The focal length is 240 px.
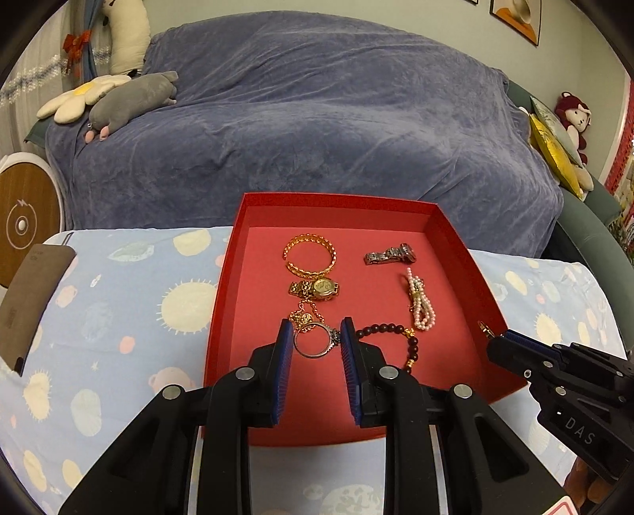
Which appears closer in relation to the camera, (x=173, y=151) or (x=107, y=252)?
(x=107, y=252)

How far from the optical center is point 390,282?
10.06 inches

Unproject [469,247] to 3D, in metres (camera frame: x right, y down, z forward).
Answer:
(0.538, -0.067, 0.754)

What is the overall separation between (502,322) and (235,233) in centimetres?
26.2

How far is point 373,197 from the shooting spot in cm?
27.5

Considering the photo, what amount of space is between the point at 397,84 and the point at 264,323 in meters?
1.074

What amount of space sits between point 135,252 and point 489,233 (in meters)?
0.986

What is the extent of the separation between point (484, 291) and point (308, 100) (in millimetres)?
880

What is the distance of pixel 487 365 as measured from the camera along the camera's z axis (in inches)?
7.17

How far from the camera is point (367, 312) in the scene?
0.228 m

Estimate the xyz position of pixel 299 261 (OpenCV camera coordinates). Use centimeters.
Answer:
(-2.0, -0.5, 26.1)

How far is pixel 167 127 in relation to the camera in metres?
0.566

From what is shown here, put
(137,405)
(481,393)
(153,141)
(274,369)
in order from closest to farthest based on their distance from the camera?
(274,369) → (137,405) → (481,393) → (153,141)

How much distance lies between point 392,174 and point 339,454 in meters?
0.671

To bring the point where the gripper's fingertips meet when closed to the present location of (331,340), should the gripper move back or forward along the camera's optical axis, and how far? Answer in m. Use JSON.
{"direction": "forward", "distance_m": 0.074}

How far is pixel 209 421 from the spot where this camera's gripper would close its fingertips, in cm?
8.4

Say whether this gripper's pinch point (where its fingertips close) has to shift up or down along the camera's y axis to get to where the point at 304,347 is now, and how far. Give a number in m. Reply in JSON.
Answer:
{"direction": "down", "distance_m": 0.033}

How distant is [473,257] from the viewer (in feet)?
0.977

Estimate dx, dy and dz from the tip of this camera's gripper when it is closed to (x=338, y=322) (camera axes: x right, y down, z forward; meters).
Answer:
(0.018, 0.016, 0.088)

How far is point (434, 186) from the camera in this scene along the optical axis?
66.2 centimetres

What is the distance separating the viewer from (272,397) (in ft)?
0.229

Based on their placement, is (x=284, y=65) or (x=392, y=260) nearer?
(x=392, y=260)

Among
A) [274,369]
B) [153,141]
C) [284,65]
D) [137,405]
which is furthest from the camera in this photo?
[284,65]

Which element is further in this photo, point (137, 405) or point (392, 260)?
point (392, 260)

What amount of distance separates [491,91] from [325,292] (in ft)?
4.924

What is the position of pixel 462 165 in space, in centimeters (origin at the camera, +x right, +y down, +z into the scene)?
(46.3, -32.4, 64.2)

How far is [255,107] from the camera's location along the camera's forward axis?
70.3cm
